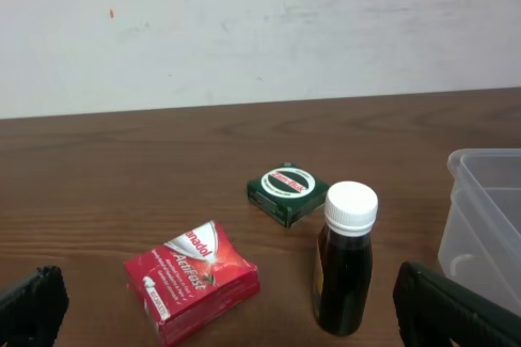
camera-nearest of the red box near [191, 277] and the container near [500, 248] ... container
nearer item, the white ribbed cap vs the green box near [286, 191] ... white ribbed cap
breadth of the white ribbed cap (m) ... 0.03
